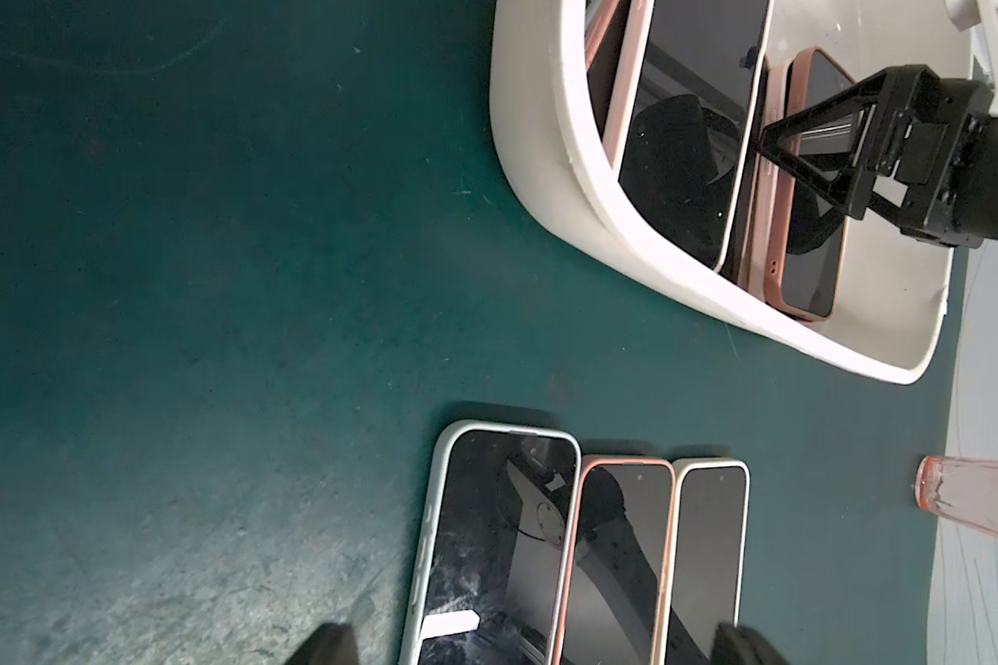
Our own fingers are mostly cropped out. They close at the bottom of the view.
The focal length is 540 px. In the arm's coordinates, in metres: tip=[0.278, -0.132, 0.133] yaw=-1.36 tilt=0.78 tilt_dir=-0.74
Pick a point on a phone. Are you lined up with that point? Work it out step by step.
Phone: at (489, 571)
Going straight down, the gripper lands at: (323, 495)
Offset right in the image ≈ 0.065 m
Offset up in the image ≈ -0.040 m
Image right, in the arm's axes = (cos(yaw), sin(yaw)) = (cos(-1.36), sin(-1.36)) = (0.209, -0.978)
Image up, in the arm's axes = (-sin(yaw), cos(yaw)) = (0.978, 0.209)
Move = offset right * image right + offset up * image up = 0.065 * (0.209, -0.978) + (-0.040) * (0.978, 0.209) = (-0.026, -0.072) m
Target = tip + move = (0.278, -0.132) + (-0.026, -0.072) = (0.252, -0.204) m
Distance to move = sqrt((-0.026)^2 + (-0.072)^2) = 0.077 m
Lined up (within 0.02 m)? 0.077 >= 0.02, so no
